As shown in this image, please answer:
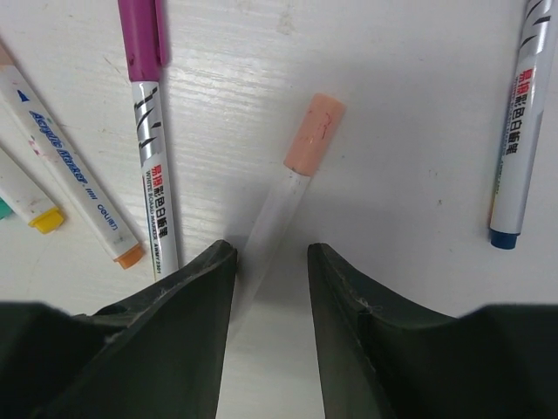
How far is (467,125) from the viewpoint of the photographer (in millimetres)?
132

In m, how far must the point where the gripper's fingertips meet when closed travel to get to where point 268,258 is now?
0.004

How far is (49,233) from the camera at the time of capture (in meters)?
0.154

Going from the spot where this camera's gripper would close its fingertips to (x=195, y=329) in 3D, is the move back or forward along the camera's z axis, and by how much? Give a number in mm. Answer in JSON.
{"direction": "back", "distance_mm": 71}

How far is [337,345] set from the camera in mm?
82

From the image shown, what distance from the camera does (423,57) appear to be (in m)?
0.127

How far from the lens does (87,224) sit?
141 millimetres

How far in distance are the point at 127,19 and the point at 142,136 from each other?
1.62 inches

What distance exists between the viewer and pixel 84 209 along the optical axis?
13.9 cm

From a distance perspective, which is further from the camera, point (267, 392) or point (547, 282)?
point (267, 392)

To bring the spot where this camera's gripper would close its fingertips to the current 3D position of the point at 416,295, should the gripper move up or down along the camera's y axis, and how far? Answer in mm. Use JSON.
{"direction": "down", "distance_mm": 21}

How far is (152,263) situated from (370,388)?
11.9 centimetres

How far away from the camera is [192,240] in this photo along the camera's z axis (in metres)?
0.151

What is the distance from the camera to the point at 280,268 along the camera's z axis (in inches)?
6.00

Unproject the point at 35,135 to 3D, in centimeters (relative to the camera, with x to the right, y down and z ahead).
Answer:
(-9.4, -2.8, 13.2)

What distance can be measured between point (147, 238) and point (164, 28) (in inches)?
3.41

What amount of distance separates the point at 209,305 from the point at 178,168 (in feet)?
0.226

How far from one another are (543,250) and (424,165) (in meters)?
0.065

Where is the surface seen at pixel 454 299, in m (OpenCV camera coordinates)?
(0.080, 0.042, 0.152)

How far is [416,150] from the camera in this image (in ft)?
0.446

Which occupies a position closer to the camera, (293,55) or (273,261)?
(293,55)

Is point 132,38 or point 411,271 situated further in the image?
point 411,271

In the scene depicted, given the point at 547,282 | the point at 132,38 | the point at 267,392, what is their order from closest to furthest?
the point at 132,38, the point at 547,282, the point at 267,392

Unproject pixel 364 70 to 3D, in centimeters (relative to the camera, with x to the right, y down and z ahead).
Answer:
(3.3, -5.2, 12.9)

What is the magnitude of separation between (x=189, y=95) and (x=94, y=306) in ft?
0.361

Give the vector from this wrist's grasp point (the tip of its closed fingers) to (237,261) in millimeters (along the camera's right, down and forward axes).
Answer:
(-15, 5, 2)

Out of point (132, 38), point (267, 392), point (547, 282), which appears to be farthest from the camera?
point (267, 392)
